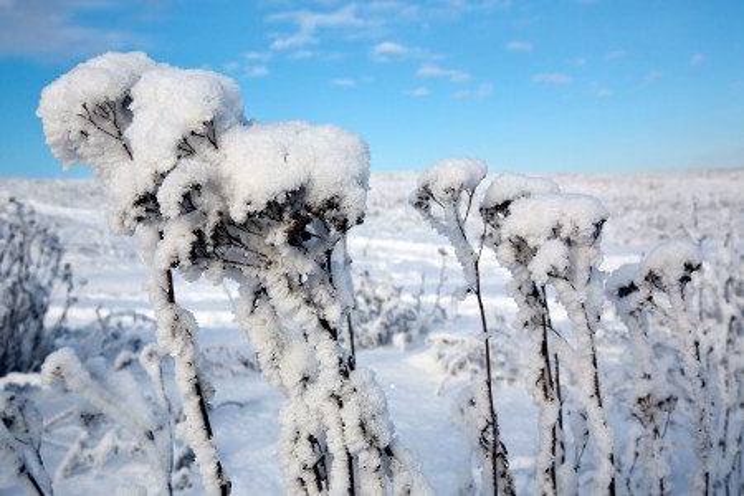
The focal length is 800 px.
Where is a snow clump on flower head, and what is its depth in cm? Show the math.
Pixel: (296, 171)
Opposite edges: (222, 164), (367, 179)
Size in pixels = sqrt((367 - 222)**2 + (179 - 164)**2) = 146 px
Actual size ~ 7.5 cm
Depth = focal length * actual size / size in pixels = 800 * 7.5 / 146 = 41.1 cm
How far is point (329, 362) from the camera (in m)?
0.426
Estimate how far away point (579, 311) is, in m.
0.529
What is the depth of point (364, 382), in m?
0.438
